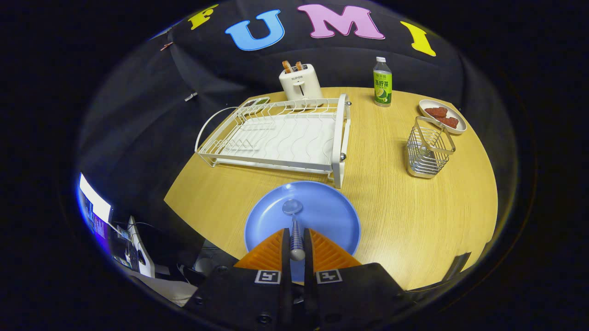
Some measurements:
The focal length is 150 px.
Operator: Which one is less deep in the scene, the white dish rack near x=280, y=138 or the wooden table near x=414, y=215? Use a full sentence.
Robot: Of the two, the white dish rack near x=280, y=138 and the wooden table near x=414, y=215, the one nearest the camera is the wooden table.
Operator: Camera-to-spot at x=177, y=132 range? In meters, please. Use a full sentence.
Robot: The z-distance from the camera to the spot at x=177, y=132 is 0.682m.
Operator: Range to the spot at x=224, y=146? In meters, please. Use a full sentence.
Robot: From the viewpoint of this photo, the spot at x=224, y=146 is 0.471m away.
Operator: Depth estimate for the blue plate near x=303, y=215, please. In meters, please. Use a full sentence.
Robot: The camera sees the blue plate near x=303, y=215 at a depth of 0.244m.
